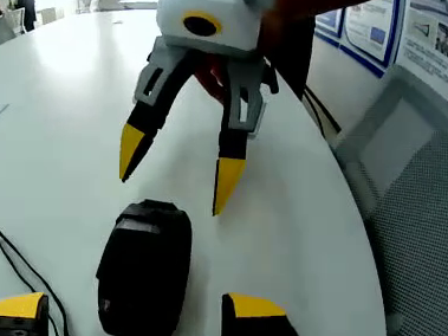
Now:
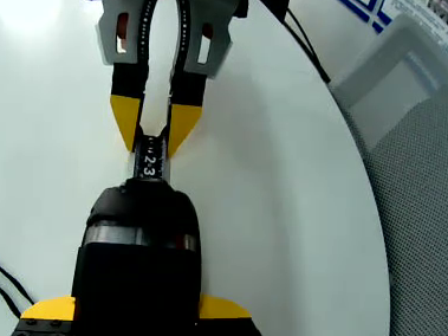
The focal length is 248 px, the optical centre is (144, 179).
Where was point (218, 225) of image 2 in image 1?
[210, 255]
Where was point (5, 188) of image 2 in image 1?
[47, 213]
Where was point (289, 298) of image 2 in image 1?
hidden
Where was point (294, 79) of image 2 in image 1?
[293, 144]
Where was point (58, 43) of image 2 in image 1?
[99, 105]
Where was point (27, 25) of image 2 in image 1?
[73, 85]
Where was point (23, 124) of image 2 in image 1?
[66, 168]
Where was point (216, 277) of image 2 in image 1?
[204, 294]
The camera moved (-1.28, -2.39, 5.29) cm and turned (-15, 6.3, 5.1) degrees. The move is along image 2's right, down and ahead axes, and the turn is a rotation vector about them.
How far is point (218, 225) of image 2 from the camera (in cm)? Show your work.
Same point in image 1: (210, 255)
Lens distortion: too large to triangulate
Depth by eye ~ 15.7 cm
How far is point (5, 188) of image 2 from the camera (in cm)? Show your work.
Same point in image 1: (47, 213)
Lens distortion: too large to triangulate
Depth by eye ~ 17.7 cm
